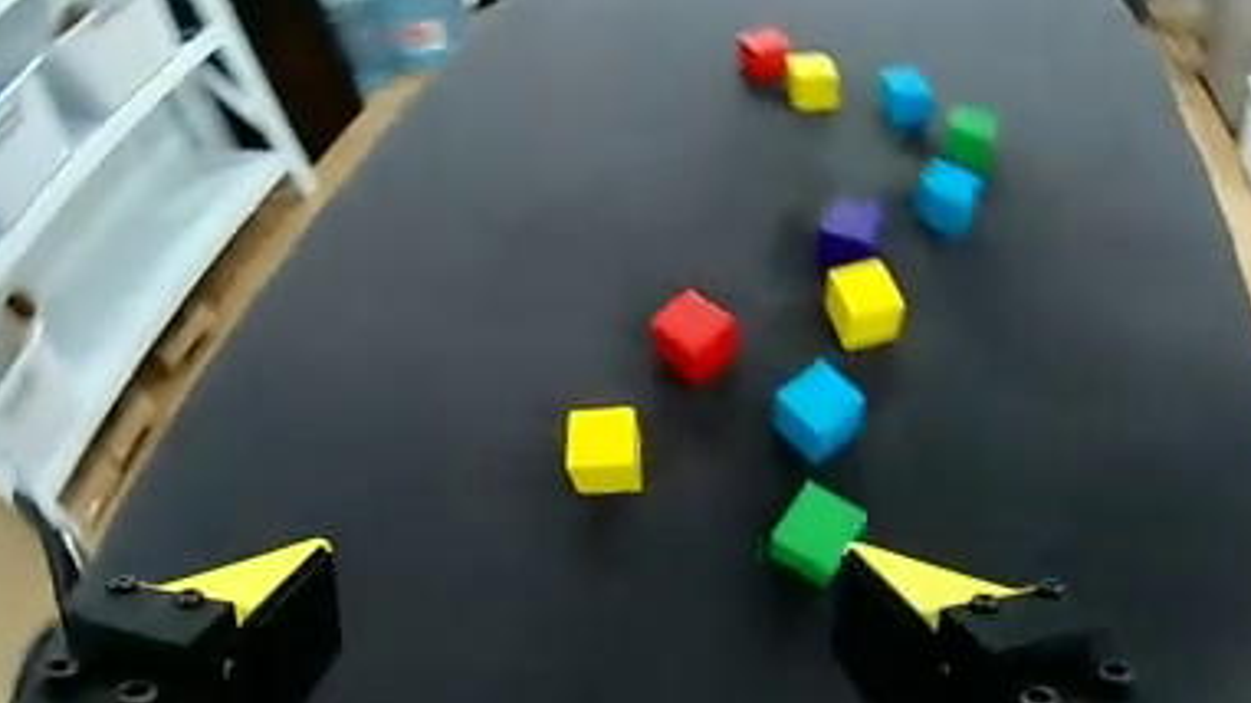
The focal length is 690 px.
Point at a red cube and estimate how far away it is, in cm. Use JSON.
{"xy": [694, 333], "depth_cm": 33.9}
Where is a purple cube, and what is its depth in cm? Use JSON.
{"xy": [848, 238], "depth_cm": 35.8}
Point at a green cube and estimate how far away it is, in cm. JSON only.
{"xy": [809, 540], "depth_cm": 25.9}
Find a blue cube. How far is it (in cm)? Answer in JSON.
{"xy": [819, 408], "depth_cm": 29.6}
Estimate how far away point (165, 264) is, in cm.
152.3
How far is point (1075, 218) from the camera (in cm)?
36.7
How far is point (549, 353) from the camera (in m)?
0.383
